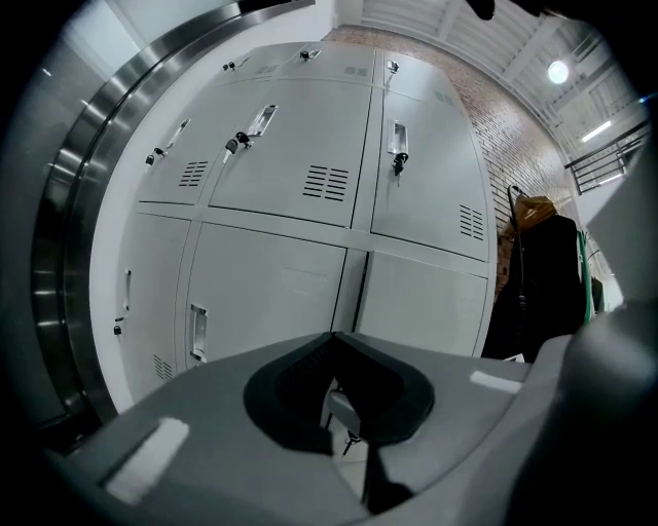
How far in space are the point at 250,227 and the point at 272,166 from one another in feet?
0.38

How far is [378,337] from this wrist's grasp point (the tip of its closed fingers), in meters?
0.14

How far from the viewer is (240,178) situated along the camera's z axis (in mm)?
236

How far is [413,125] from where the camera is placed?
0.26 meters

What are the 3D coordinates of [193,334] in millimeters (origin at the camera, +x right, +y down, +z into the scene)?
(-244, 132, 209)

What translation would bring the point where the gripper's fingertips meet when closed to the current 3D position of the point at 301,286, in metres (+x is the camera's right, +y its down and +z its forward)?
(-0.049, -0.016, 0.112)

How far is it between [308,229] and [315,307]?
0.12m

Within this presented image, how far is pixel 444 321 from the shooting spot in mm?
219

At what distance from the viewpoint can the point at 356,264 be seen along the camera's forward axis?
226mm

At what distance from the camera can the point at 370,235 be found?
0.23m

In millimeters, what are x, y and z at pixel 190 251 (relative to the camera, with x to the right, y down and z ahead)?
(-250, -17, 223)

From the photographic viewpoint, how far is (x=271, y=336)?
0.21 metres

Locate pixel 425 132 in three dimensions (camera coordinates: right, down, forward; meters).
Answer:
(0.212, -0.289, 0.255)

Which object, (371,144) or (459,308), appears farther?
(371,144)

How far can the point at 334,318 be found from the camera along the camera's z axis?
0.717ft

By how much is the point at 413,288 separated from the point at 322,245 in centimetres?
15.7

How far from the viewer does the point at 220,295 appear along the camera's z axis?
0.22 meters

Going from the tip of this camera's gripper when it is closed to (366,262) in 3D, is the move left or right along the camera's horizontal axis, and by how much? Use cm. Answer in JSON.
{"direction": "right", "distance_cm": 4.6}

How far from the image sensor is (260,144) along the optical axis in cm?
24.4

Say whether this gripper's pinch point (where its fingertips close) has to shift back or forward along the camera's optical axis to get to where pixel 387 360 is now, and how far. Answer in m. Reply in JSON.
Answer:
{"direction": "back", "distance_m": 0.045}

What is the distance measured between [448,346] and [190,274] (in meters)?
0.47

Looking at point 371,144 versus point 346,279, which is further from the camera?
point 371,144

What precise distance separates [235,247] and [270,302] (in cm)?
10.5

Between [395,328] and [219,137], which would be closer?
[395,328]

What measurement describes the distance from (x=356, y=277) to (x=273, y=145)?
0.28m
